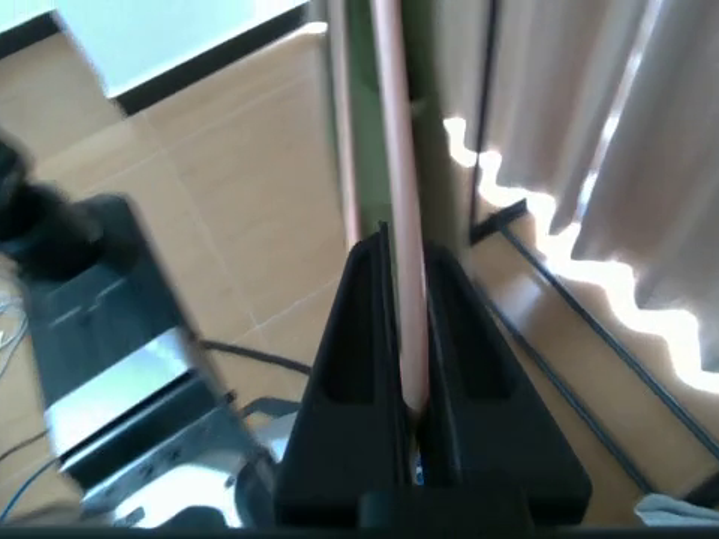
Seen from the camera, the point at (167, 482) lies at a depth of 40 centimeters.
The z-distance from the camera to the point at (87, 36) is 161 centimeters.
The actual distance between the point at (155, 90) and the point at (33, 285) is close to 156 centimeters.
The camera is separated from the point at (204, 267) by 145 centimeters.
